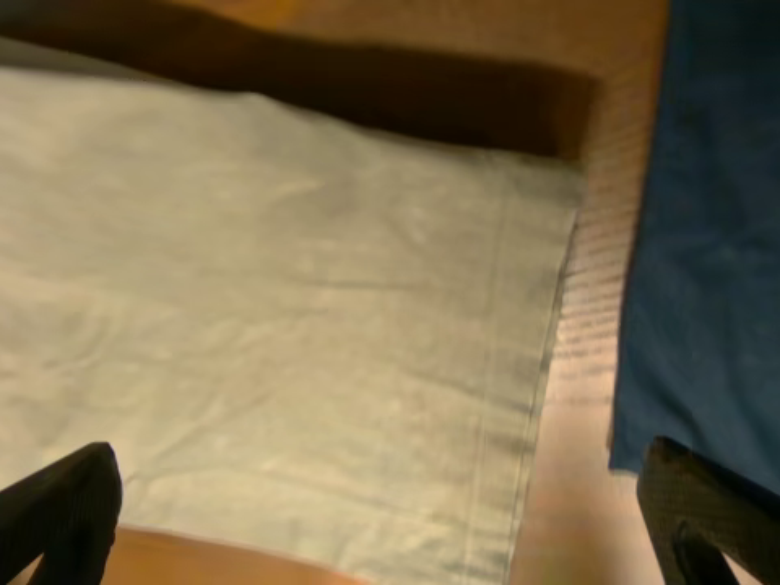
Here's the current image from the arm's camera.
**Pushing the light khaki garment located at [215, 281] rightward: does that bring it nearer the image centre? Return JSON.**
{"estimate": "yes"}

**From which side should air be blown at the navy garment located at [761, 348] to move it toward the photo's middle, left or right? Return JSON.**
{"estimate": "right"}

